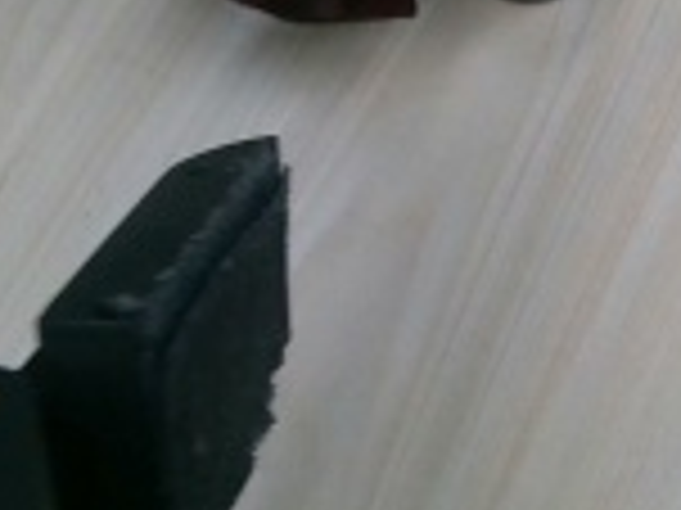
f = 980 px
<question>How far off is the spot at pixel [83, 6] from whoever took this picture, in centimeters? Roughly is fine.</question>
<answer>28 cm.</answer>
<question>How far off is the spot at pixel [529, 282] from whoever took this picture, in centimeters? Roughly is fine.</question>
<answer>25 cm.</answer>
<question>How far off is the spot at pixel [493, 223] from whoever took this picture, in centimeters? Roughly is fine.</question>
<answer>25 cm.</answer>
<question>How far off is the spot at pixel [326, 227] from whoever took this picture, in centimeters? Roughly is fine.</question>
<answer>26 cm.</answer>
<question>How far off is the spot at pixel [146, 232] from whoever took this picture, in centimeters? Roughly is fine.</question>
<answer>8 cm.</answer>
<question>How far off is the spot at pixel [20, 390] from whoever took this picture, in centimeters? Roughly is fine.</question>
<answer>7 cm.</answer>
